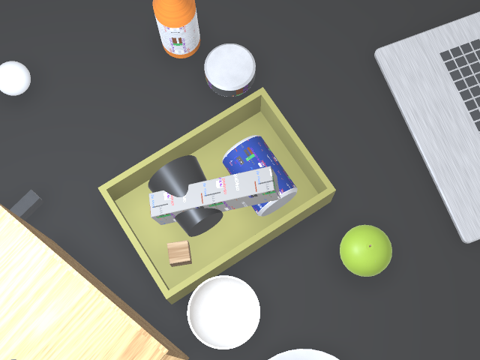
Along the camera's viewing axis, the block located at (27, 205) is 1129 mm out.
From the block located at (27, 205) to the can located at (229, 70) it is 391 mm.
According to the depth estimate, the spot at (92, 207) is 1155 mm from the camera.
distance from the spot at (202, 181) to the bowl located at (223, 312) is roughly 207 mm
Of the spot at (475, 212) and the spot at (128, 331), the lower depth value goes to the spot at (128, 331).
